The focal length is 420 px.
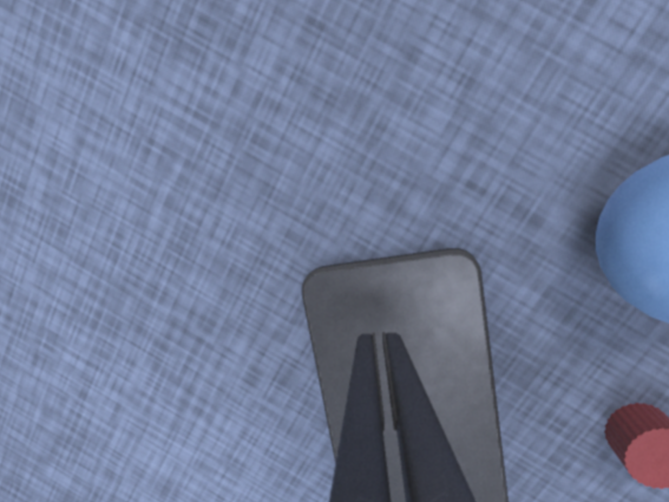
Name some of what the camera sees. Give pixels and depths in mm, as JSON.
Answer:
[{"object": "phone", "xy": [439, 351], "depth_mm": 172}, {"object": "cap", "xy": [651, 445], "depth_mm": 152}]

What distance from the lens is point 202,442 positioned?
0.699ft

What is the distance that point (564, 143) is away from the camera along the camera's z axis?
0.516 ft

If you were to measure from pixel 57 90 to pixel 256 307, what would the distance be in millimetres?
131

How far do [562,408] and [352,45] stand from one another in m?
0.174

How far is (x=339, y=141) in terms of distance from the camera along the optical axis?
174 millimetres

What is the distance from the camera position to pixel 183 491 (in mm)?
221

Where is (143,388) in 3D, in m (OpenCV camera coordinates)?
(-0.097, 0.070, 0.214)

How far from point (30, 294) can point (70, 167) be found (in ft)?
0.231

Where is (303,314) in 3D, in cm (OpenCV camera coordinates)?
(-1.4, 2.9, 19.0)

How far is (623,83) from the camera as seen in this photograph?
0.492 ft

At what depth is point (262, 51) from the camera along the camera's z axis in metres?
0.173

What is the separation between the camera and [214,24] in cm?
17.5

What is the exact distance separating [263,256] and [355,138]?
0.065 meters

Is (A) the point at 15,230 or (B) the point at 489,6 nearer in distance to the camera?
(B) the point at 489,6

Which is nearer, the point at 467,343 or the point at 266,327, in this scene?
the point at 467,343

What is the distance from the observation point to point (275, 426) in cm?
20.3

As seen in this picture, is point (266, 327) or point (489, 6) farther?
point (266, 327)
